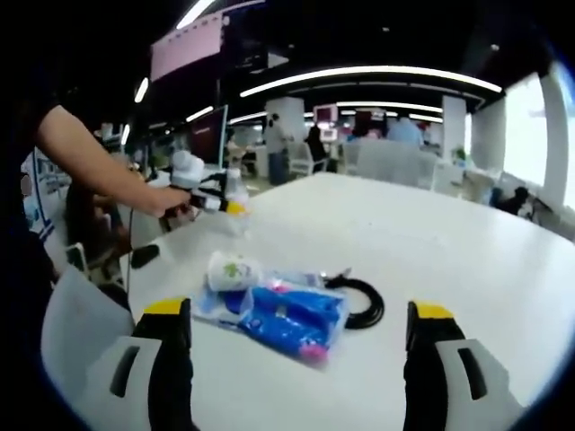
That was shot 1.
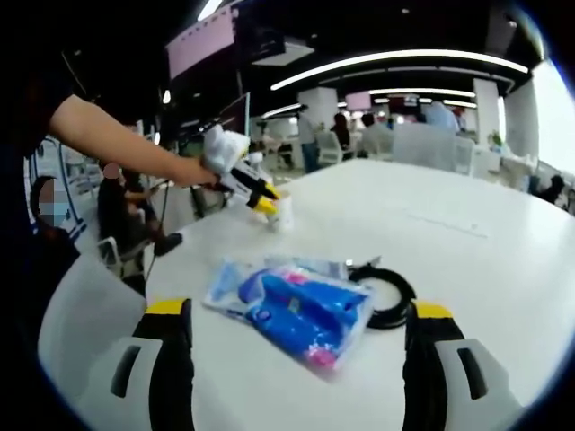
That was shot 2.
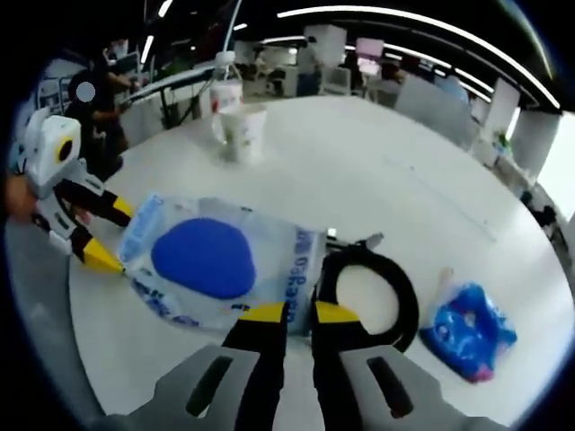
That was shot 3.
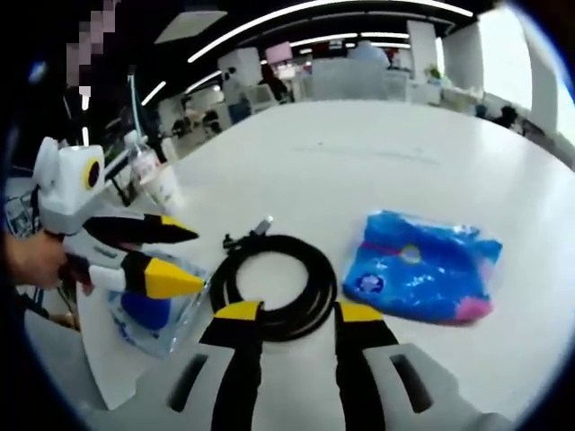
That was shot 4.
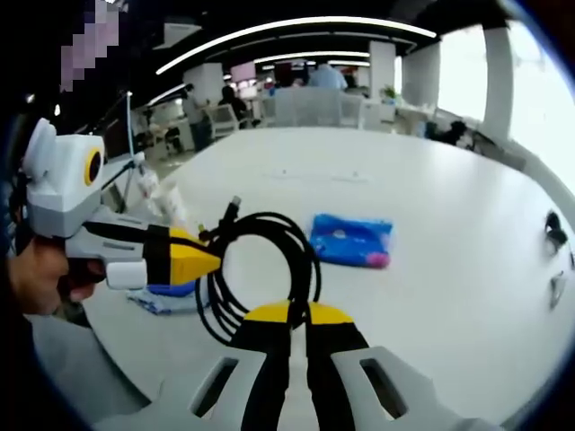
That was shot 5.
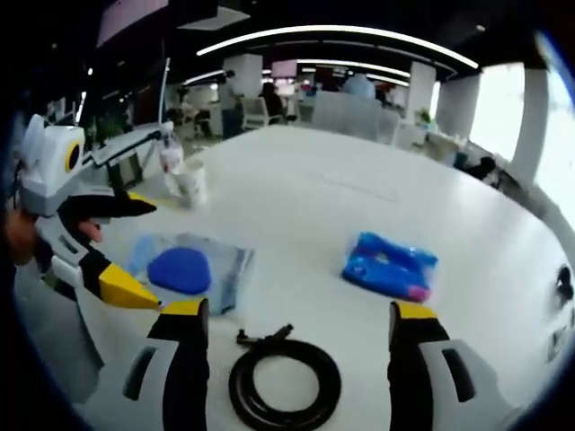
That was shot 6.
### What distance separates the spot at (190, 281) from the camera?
roughly 21.4 cm

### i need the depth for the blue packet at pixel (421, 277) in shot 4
roughly 11.9 cm

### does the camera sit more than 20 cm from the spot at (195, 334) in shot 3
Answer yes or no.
no

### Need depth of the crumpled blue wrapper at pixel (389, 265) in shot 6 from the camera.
roughly 24.1 cm

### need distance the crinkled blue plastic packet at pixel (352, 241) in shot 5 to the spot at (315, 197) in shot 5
roughly 16.2 cm

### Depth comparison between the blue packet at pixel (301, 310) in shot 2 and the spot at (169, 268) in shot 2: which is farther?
the spot at (169, 268) in shot 2

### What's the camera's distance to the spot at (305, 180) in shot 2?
roughly 79.9 cm

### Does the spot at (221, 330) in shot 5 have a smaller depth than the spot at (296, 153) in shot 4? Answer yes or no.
yes

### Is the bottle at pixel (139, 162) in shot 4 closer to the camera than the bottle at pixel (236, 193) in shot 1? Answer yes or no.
yes

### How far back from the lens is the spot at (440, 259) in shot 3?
roughly 18.1 cm

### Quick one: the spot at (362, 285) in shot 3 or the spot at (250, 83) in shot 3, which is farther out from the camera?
the spot at (250, 83) in shot 3

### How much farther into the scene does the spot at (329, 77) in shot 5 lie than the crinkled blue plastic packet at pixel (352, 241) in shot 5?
roughly 166.6 cm

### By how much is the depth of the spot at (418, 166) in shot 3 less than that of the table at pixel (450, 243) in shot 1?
6.3 cm

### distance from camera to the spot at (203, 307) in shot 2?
roughly 25.4 cm

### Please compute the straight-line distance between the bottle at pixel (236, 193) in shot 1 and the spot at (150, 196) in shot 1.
roughly 22.3 cm

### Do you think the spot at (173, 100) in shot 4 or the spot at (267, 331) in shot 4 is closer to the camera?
the spot at (267, 331) in shot 4

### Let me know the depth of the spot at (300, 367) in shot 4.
roughly 10.6 cm

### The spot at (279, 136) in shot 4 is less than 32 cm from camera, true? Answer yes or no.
no

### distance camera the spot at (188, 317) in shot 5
roughly 21.3 cm

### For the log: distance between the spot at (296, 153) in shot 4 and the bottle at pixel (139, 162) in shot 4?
roughly 32.8 cm

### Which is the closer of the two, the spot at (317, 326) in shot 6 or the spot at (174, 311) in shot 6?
the spot at (174, 311) in shot 6

